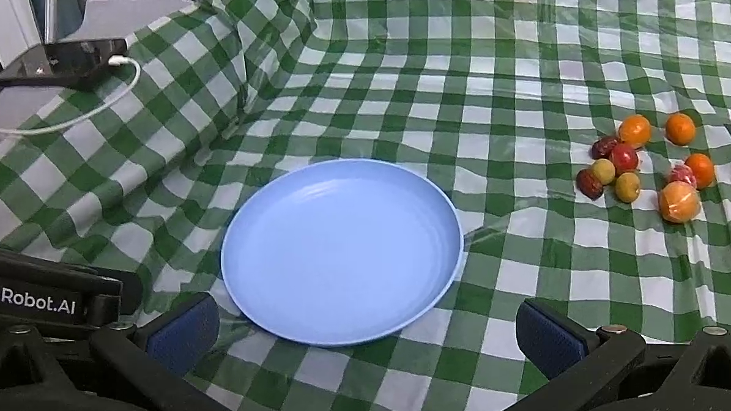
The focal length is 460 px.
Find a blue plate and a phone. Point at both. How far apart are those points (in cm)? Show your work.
Blue plate: pixel (339, 252), depth ≈ 38.0 cm
Phone: pixel (77, 65), depth ≈ 36.7 cm
Gap across the image ≈ 31.1 cm
Depth gap = 38.0 - 36.7 = 1.3 cm
Total distance = √(gap across the image² + depth gap²) = √(31.1² + 1.3²) = 31.1 cm
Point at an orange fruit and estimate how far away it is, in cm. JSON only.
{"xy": [679, 125], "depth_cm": 42.1}
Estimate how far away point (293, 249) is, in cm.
38.5
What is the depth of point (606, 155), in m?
0.42
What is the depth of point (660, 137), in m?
0.44
